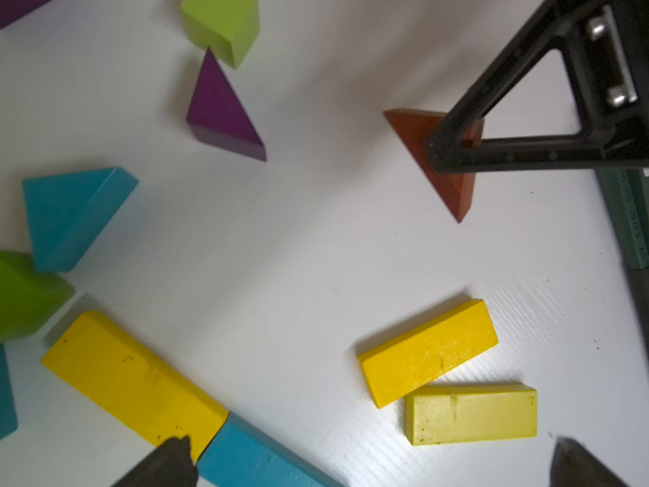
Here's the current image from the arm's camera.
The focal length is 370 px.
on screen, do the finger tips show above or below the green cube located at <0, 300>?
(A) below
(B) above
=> A
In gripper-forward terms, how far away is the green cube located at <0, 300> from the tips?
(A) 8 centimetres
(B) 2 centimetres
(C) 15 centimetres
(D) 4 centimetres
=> A
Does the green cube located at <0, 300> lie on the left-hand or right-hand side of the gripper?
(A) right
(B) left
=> B
